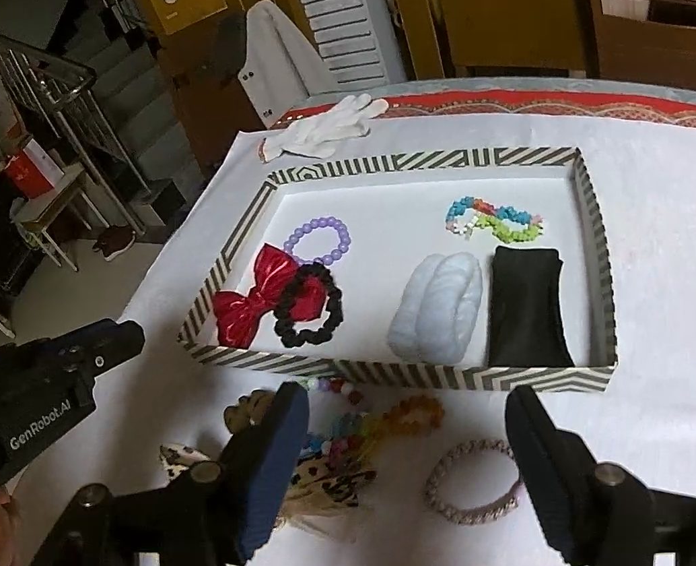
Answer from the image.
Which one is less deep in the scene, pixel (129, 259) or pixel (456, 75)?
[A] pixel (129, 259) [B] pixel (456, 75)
[B] pixel (456, 75)
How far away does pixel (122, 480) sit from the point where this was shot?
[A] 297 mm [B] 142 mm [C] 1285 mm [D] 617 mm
[A] 297 mm
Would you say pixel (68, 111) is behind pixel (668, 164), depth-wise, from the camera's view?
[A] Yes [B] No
[A] Yes
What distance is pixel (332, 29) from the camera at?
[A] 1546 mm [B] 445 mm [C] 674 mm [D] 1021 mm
[D] 1021 mm
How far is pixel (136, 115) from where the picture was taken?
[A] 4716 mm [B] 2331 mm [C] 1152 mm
[B] 2331 mm
